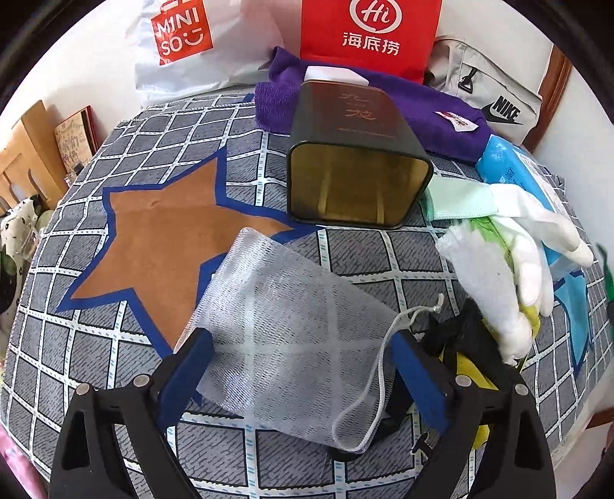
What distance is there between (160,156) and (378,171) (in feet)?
0.68

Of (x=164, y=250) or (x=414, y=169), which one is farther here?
(x=164, y=250)

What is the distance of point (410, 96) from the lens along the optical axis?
0.30 metres

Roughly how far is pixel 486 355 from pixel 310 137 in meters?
0.14

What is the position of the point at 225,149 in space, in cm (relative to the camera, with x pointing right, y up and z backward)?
(-7.1, 10.8, -19.0)

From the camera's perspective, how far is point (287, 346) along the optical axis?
0.367 feet

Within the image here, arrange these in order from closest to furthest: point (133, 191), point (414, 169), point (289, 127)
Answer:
1. point (414, 169)
2. point (133, 191)
3. point (289, 127)

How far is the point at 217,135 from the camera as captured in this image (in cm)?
20.3

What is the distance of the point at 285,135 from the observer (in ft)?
0.66

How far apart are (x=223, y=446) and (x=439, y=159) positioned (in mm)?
307

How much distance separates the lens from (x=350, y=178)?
0.12 m

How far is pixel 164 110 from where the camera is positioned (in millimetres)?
239

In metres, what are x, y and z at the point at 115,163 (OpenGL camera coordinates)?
(-0.208, 0.114, -0.181)

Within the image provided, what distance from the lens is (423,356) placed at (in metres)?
0.08

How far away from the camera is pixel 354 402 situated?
0.328 feet

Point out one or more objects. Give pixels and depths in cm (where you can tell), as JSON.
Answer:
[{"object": "stiff open tin", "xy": [357, 169], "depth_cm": 11.4}, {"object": "mesh pouch", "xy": [284, 326]}]

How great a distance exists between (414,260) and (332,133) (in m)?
0.09
